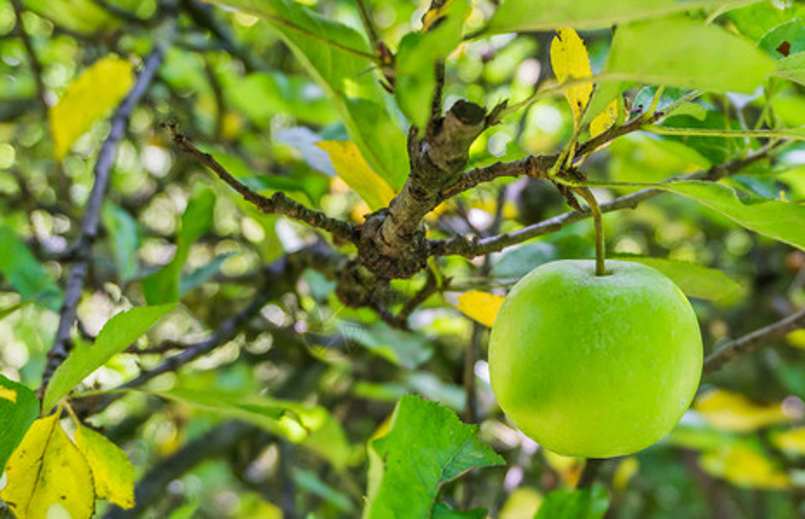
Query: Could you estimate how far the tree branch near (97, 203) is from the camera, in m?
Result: 0.566 m.
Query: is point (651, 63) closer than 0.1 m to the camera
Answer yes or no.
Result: No.
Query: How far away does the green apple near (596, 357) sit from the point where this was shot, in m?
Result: 0.339 m.
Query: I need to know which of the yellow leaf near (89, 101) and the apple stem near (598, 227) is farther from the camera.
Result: The yellow leaf.
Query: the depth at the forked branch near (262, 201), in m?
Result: 0.375 m.
